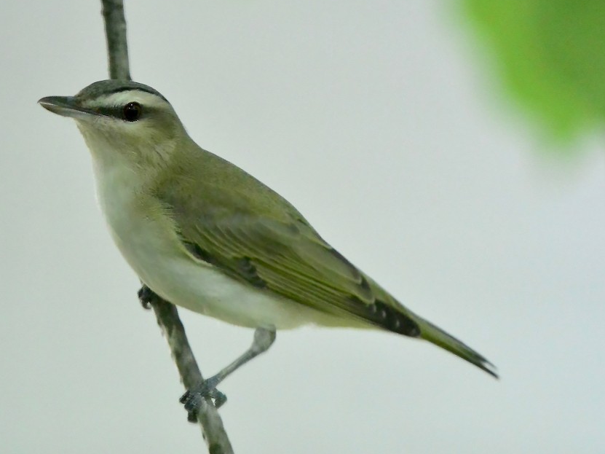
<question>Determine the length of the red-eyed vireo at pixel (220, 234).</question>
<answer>0.132 metres.</answer>
